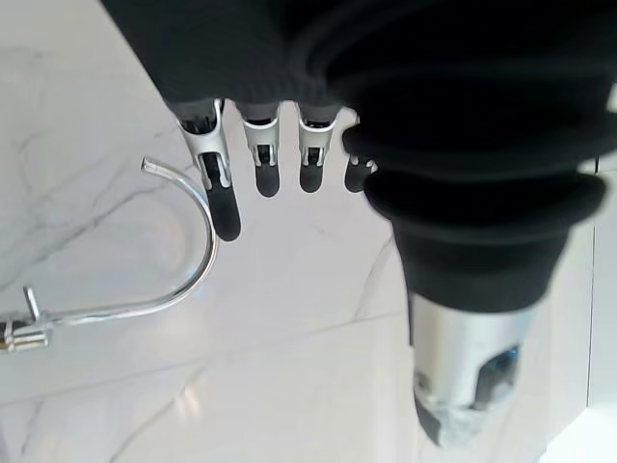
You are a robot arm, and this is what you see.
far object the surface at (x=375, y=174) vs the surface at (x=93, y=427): the surface at (x=93, y=427)
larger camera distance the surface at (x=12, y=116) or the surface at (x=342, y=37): the surface at (x=12, y=116)
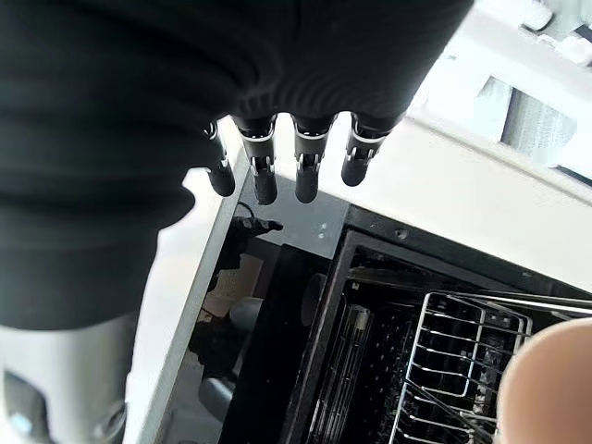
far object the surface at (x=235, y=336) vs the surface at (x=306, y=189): the surface at (x=235, y=336)
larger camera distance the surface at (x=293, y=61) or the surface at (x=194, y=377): the surface at (x=194, y=377)
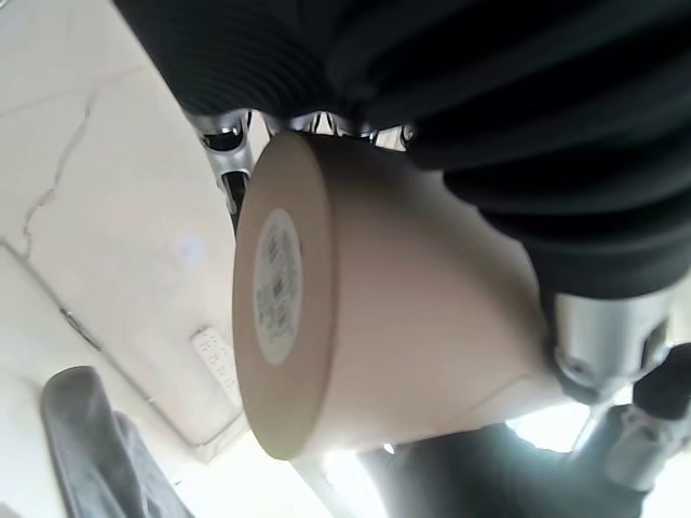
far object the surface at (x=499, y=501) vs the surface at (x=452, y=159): the surface at (x=499, y=501)
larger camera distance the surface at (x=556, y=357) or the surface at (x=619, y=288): the surface at (x=556, y=357)
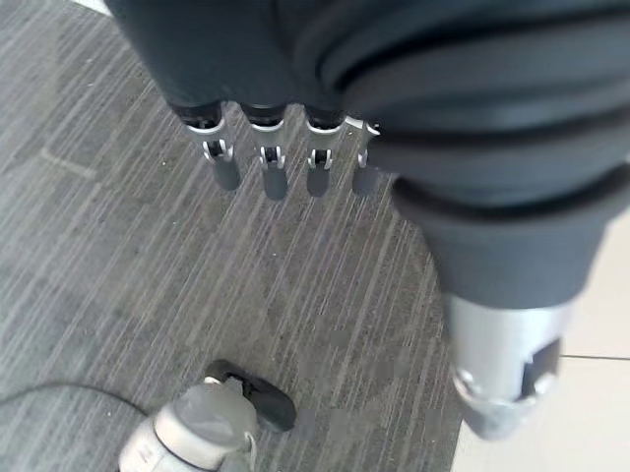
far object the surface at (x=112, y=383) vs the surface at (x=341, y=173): the surface at (x=341, y=173)
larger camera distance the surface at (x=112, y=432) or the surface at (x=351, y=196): the surface at (x=351, y=196)
